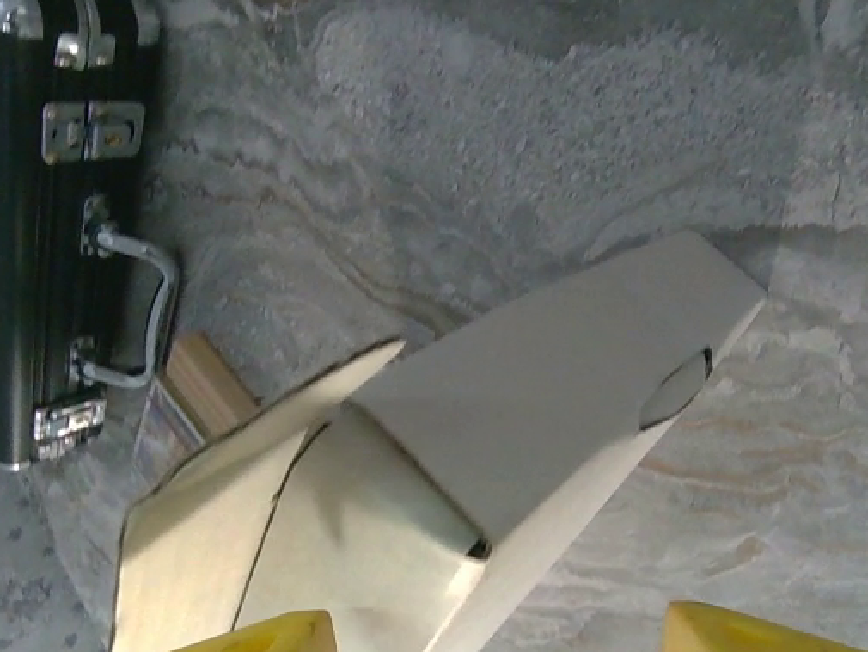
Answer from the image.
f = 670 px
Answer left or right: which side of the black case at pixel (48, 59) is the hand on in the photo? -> Right.
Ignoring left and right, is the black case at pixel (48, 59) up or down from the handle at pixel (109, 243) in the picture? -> Up.
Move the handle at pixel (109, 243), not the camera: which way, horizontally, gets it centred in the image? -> Right.
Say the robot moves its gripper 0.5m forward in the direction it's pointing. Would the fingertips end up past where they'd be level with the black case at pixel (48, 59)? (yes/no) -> Yes.
